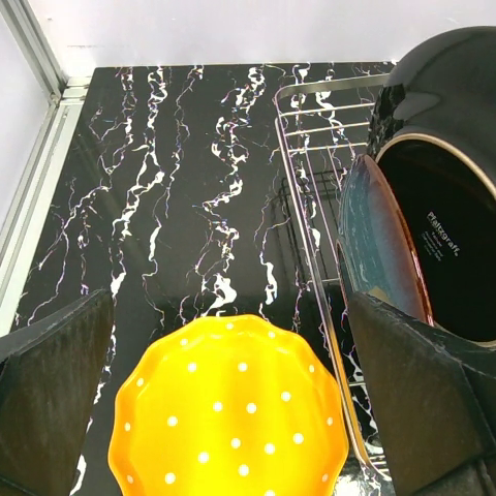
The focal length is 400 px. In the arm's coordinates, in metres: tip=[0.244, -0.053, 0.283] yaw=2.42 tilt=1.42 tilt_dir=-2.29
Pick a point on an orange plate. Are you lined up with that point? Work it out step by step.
Orange plate: pixel (229, 403)
Going straight down, the gripper lands at: (247, 414)
Offset right in the image ~ -0.016 m
Offset up in the image ~ 0.010 m
Image right, in the arm's axes = (cos(yaw), sin(yaw)) = (cos(2.42), sin(2.42)) = (-0.751, 0.661)
Image up, in the arm's axes = (-sin(yaw), cos(yaw)) = (-0.661, -0.751)
Move = offset right * image right + offset up * image up = -0.016 * (-0.751, 0.661) + 0.010 * (-0.661, -0.751) = (0.005, -0.018) m
New position = tip + move = (0.244, -0.053) + (0.005, -0.018) = (0.249, -0.071) m
Length of the move = sqrt(0.005**2 + (-0.018)**2) = 0.019 m
Lined up (within 0.02 m)? 0.019 < 0.02, so yes
